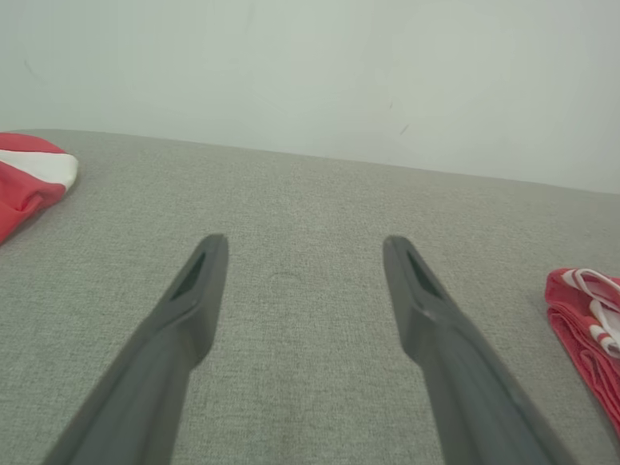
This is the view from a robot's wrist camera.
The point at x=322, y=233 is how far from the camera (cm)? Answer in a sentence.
The camera is separated from the point at x=322, y=233 by 31.1 cm.
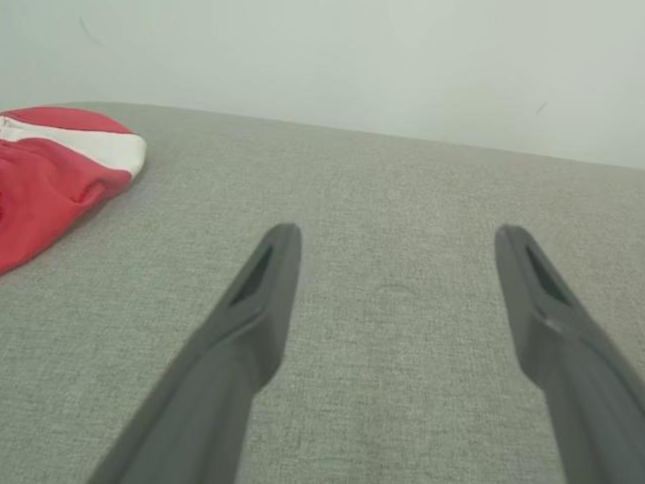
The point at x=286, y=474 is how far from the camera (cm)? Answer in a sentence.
The camera is separated from the point at x=286, y=474 by 19.3 cm.
